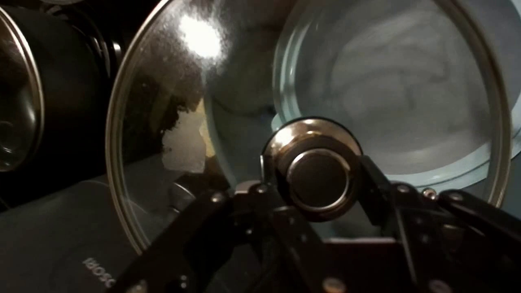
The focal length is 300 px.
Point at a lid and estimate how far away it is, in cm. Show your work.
Position in the image: (20, 82)
Opposite edges: (21, 33), (21, 164)
Span in the image = 164 - 33 = 131 px
Physical span ~ 13.4 cm
Distance = focal length * physical span / span in the image = 300 * 13.4 / 131 = 30.7 cm
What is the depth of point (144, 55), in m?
0.19
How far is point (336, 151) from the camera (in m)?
0.16
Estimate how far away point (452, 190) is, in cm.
12.4
